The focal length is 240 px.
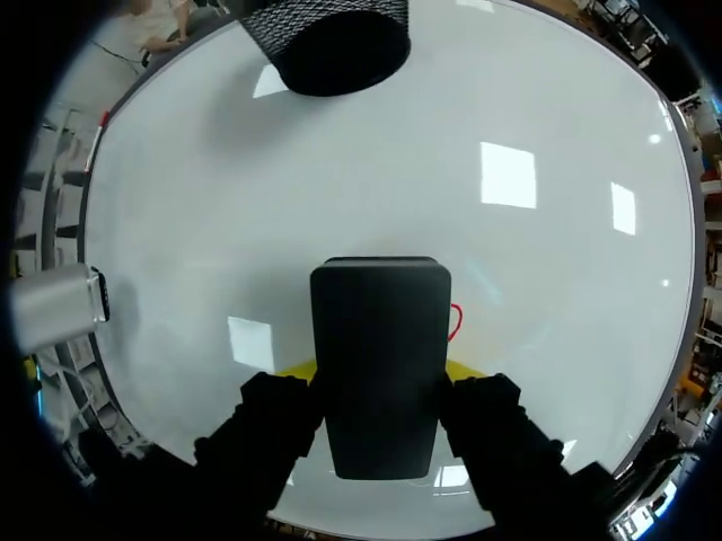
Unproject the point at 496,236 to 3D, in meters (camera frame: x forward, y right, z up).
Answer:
(0.101, 0.057, 0.017)

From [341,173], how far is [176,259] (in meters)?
0.130

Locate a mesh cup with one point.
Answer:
[340,38]

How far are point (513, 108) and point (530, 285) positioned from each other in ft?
0.322

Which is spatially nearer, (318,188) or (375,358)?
(375,358)

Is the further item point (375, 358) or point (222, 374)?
point (222, 374)

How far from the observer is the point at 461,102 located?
95 millimetres

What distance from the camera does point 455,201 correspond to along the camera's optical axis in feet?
0.335

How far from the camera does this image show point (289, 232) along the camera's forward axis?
112mm

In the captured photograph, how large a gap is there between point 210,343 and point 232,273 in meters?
0.056

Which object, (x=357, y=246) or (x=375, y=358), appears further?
(x=357, y=246)

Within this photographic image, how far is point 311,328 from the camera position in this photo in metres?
0.116

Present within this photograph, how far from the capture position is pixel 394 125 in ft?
0.331

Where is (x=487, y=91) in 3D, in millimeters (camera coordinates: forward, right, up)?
(93, 62, 100)

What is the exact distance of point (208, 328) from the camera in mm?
125

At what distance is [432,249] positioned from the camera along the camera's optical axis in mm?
105

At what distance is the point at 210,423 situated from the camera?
13.9 cm

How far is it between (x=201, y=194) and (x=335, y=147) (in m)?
0.093

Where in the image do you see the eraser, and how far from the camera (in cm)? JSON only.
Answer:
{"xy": [380, 361], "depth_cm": 8.2}
